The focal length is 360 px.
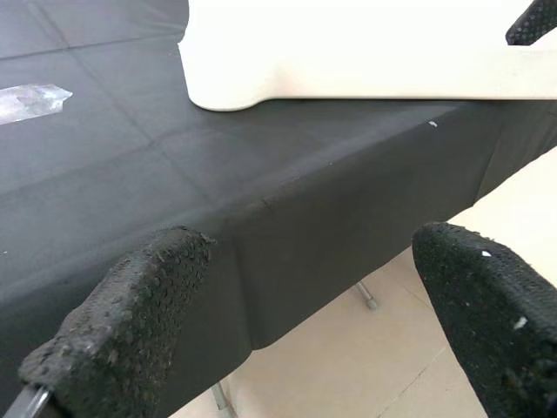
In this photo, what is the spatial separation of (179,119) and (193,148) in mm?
37

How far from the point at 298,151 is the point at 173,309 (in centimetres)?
15.4

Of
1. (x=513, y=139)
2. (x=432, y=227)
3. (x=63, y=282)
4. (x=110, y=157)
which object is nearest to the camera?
(x=432, y=227)

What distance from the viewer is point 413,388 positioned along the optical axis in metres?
0.784

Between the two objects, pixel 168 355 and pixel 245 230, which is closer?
pixel 168 355

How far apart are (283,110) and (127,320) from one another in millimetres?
216

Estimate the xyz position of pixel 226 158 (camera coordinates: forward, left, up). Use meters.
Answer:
(0.208, 0.031, 0.030)

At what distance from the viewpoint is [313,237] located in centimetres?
22.2

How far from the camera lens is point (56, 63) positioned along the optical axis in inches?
11.82

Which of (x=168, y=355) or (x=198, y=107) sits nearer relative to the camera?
(x=168, y=355)

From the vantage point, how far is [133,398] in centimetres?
6.1

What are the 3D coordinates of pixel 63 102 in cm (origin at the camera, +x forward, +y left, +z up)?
(24.9, 15.4, 7.6)

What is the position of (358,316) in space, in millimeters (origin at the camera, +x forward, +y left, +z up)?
(894, -199, -271)

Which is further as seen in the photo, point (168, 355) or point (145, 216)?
point (145, 216)

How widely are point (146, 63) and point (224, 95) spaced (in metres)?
0.120

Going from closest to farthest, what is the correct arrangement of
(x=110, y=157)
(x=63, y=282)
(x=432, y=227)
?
(x=432, y=227), (x=63, y=282), (x=110, y=157)

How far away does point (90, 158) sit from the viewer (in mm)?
204

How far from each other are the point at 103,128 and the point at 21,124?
53 millimetres

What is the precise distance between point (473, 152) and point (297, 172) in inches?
7.13

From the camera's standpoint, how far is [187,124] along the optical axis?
234mm

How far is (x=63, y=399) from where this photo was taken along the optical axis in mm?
50

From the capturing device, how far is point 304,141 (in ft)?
0.735

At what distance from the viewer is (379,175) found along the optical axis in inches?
9.09
